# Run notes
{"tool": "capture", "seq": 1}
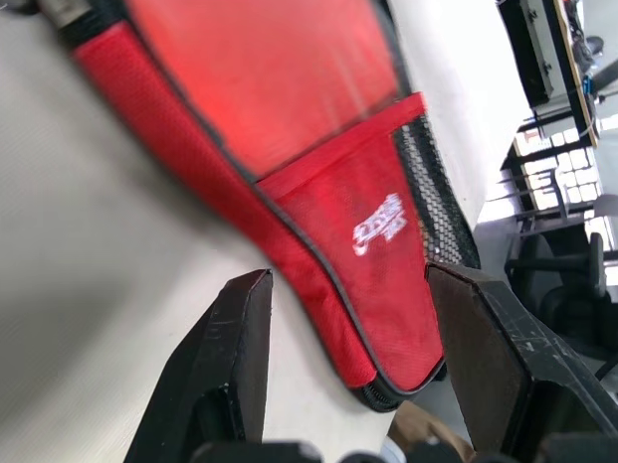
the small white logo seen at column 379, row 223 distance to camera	0.201 meters
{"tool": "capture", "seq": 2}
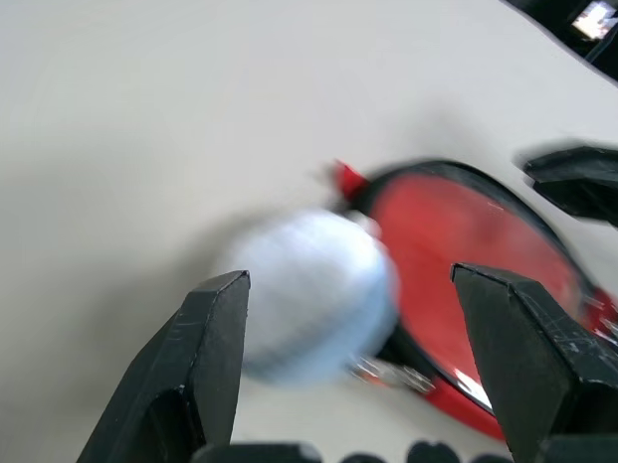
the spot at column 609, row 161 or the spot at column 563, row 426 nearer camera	The spot at column 563, row 426
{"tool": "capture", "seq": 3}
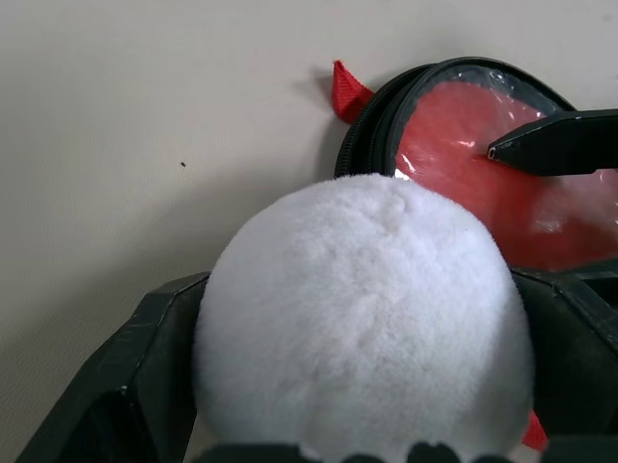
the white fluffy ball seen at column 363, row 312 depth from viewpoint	0.068 meters
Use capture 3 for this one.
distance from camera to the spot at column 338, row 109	0.165 meters
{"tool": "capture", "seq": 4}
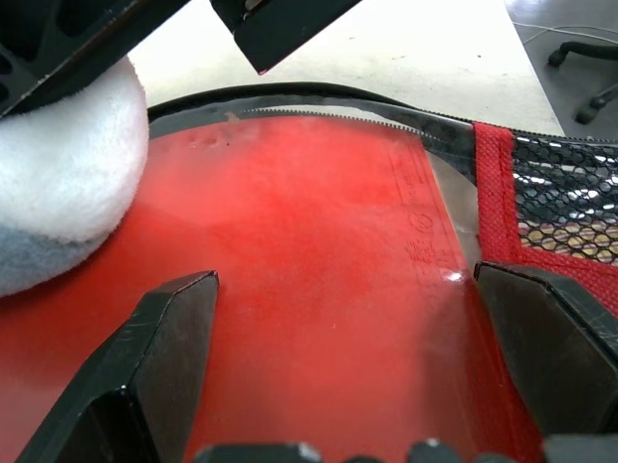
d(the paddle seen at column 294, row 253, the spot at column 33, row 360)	0.070 meters
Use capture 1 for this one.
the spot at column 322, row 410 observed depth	0.177 meters
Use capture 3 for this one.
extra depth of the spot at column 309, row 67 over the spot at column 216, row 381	0.104 meters
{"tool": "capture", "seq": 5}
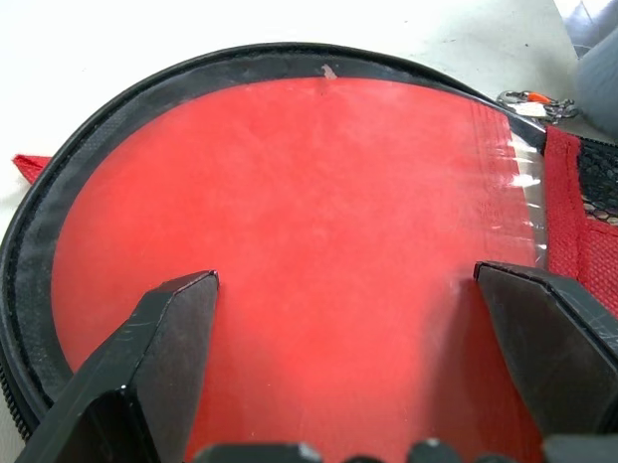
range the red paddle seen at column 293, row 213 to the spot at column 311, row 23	0.146 meters
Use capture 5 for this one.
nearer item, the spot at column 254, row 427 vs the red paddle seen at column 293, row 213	The spot at column 254, row 427
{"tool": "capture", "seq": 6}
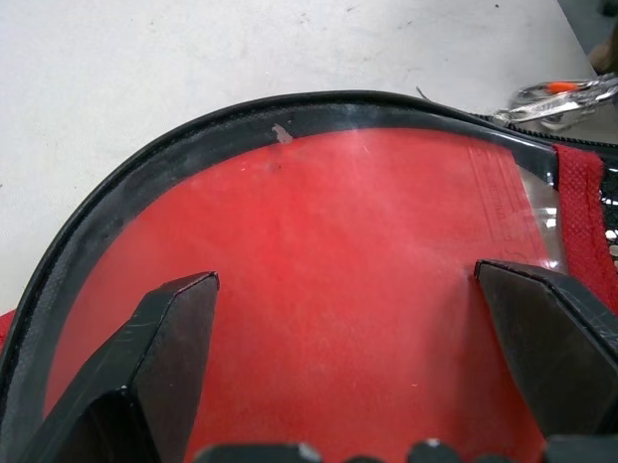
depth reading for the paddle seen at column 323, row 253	0.112 meters
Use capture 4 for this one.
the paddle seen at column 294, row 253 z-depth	0.113 meters
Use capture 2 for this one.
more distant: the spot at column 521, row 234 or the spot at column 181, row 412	The spot at column 521, row 234
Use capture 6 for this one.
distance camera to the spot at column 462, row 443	0.091 meters
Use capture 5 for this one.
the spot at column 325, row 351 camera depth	0.099 meters
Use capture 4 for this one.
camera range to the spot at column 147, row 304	0.074 meters
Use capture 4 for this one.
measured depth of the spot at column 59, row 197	0.088 meters
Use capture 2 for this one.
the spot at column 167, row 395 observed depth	0.061 meters
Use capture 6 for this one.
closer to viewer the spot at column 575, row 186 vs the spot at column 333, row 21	The spot at column 575, row 186
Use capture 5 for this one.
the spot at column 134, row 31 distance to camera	0.205 meters
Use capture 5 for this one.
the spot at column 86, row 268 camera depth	0.109 meters
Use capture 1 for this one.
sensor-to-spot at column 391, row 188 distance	0.215 meters
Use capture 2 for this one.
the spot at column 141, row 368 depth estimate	0.065 meters
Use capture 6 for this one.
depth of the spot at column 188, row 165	0.123 meters
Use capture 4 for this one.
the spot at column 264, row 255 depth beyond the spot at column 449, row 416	0.026 meters
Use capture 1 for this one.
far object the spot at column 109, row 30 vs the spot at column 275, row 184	The spot at column 275, row 184
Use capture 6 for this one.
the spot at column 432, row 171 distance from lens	0.121 meters
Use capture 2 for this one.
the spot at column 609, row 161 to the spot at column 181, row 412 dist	0.224 meters
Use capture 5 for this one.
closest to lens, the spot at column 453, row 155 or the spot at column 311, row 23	The spot at column 453, row 155
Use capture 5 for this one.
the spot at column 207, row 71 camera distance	0.150 meters
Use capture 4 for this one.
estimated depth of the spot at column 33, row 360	0.094 meters
